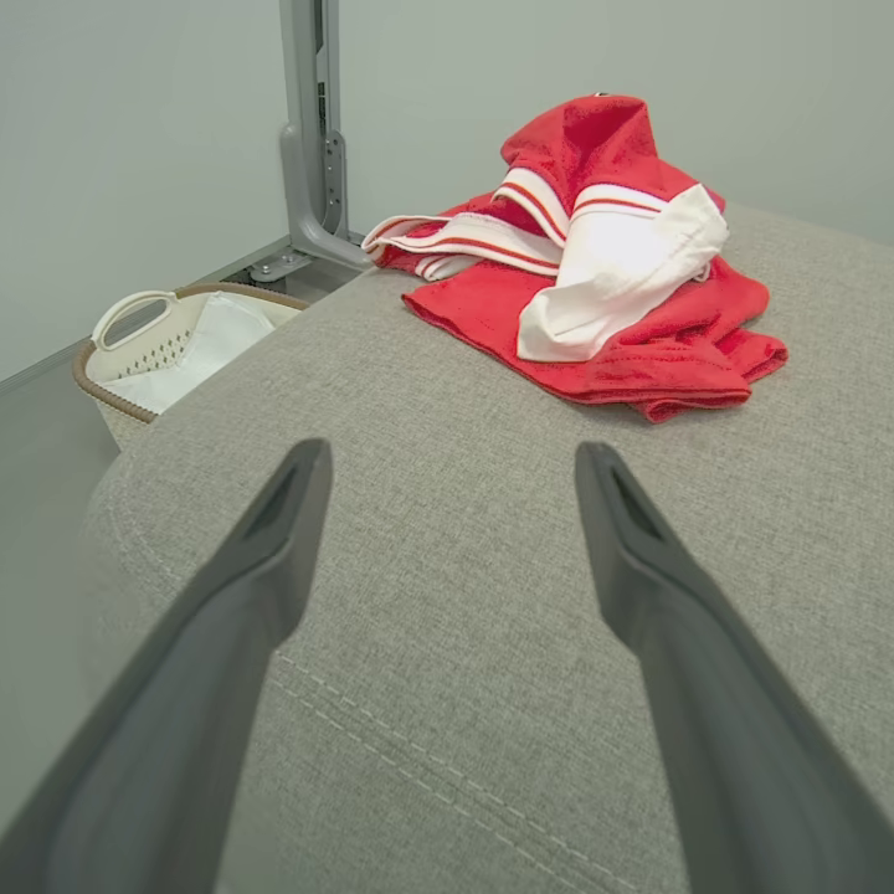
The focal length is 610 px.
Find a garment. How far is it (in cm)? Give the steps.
Pixel: (586, 287)
Endpoints: (496, 356), (723, 202)
Apparent size = sqrt((723 - 496)^2 + (356 - 202)^2) = 274 px
Real size: about 12.6 cm
Distance = focal length * real size / apparent size = 610 * 12.6 / 274 = 28.1 cm
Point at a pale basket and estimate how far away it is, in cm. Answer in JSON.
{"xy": [150, 349], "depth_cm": 71.4}
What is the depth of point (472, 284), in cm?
32.6
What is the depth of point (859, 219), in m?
0.662
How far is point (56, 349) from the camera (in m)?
0.717
